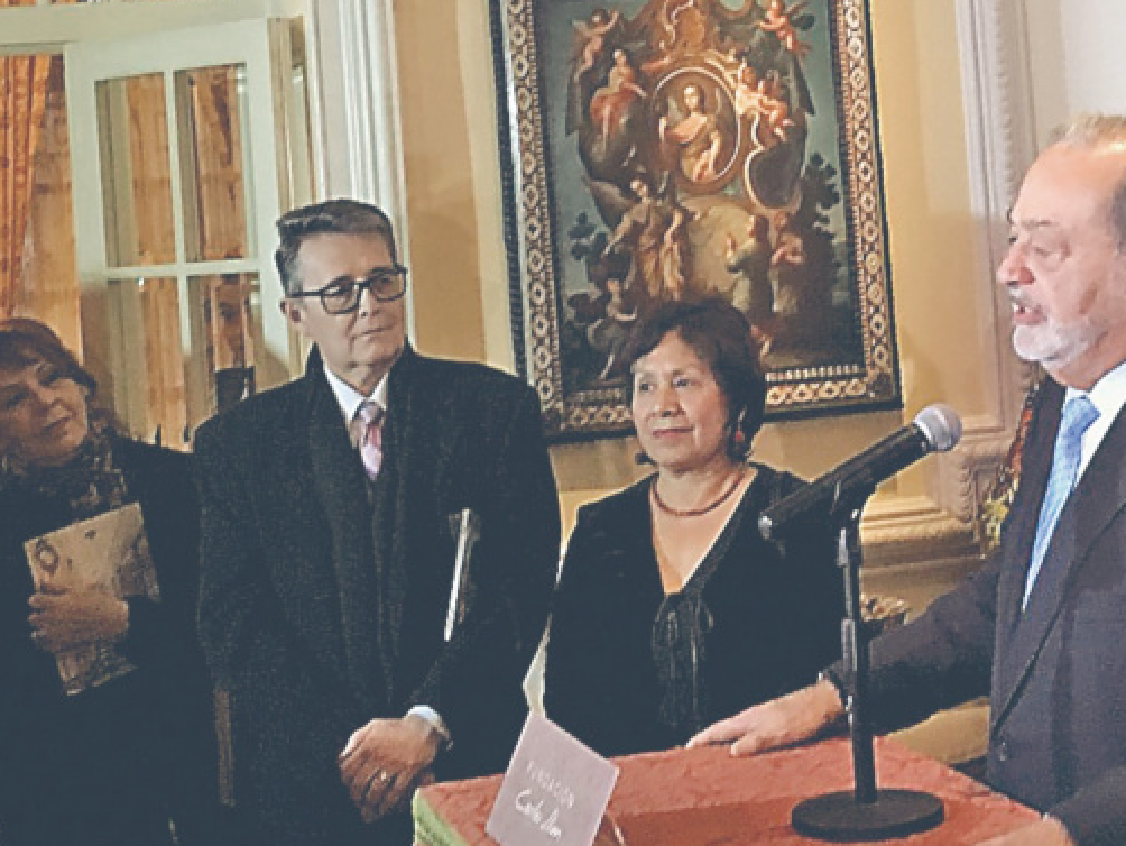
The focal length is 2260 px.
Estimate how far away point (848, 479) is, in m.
2.51
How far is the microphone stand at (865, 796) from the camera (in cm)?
240.4
